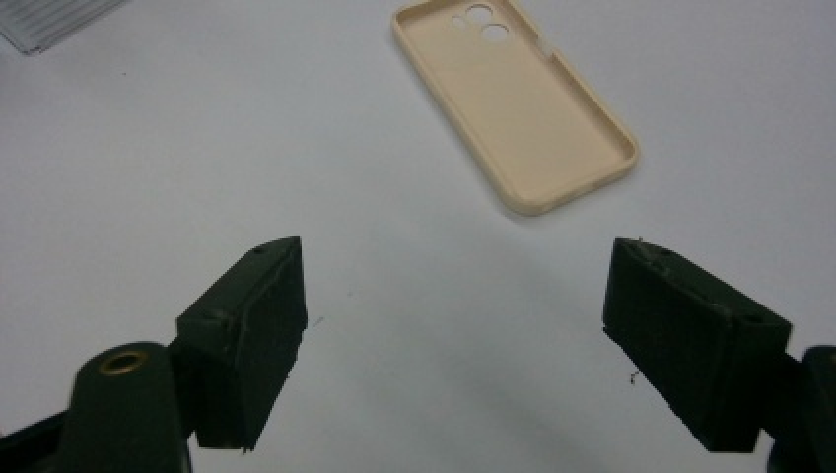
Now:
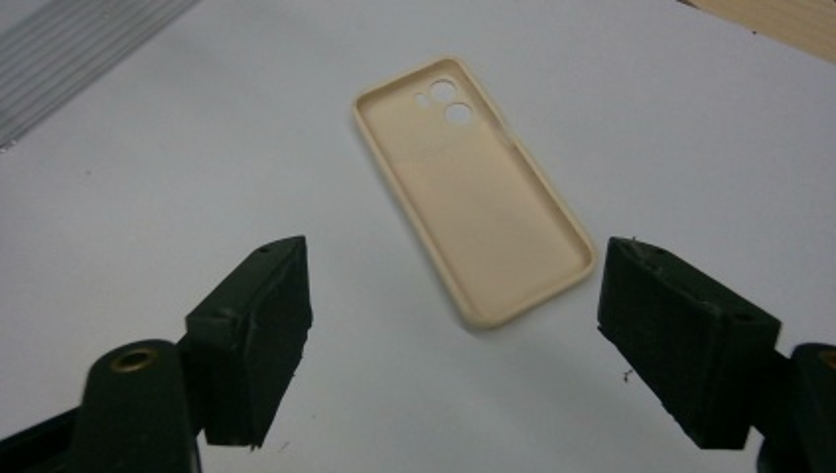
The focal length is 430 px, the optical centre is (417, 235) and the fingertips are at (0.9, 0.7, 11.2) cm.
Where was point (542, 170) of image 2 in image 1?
[580, 80]
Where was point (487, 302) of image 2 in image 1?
[530, 190]
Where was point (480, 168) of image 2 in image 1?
[518, 77]
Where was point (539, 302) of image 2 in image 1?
[582, 192]
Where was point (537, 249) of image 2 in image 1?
[578, 145]
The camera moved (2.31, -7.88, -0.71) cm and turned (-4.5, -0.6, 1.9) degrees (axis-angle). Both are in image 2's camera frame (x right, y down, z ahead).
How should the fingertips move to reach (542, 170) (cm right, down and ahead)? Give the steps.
Match in image 1: (580, 80)
Lens distortion: small
Corrected for the turn = (580, 80) rotated by (4.5, 0.6, -1.9) degrees = (585, 34)
Parallax in y = 34 - 170 = -136 px
Pixels from centre = 34 - 235 = -201 px
Depth = (focal length * move down - pixels from centre * move ahead) / parallax = (430 * (-7.88) - (-201) * (-0.71)) / (-136) = (-3388.4 - 142.71) / (-136) = -3531.11 / (-136) = 26.0 cm
Right of the camera = (x - centre x) * depth / focal length = (542 - 417) * 26.0 / 430 = 7.6 cm
Down from the camera = (y - centre y) * depth / focal length = (170 - 235) * 26.0 / 430 = -3.9 cm
Offset = (right, down, depth) - fingertips = (7.6, -3.9, 26.0) - (0.9, 0.7, 11.2) = (6.7, -4.6, 14.8) cm
Between the fingers? no
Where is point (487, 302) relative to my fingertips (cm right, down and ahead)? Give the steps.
Match in image 1: (530, 190)
Lens distortion: small
Corrected for the turn = (530, 190) rotated by (4.5, 0.6, -1.9) degrees = (534, 151)
Parallax in y = 151 - 302 = -151 px
Pixels from centre = 151 - 235 = -84 px
Depth = (focal length * move down - pixels from centre * move ahead) / parallax = (430 * (-7.88) - (-84) * (-0.71)) / (-151) = (-3388.4 - 59.64) / (-151) = -3448.04 / (-151) = 22.8 cm
Right of the camera = (x - centre x) * depth / focal length = (487 - 417) * 22.8 / 430 = 3.7 cm
Down from the camera = (y - centre y) * depth / focal length = (302 - 235) * 22.8 / 430 = 3.6 cm
Offset = (right, down, depth) - fingertips = (3.7, 3.6, 22.8) - (0.9, 0.7, 11.2) = (2.8, 2.9, 11.6) cm
Between the fingers? no
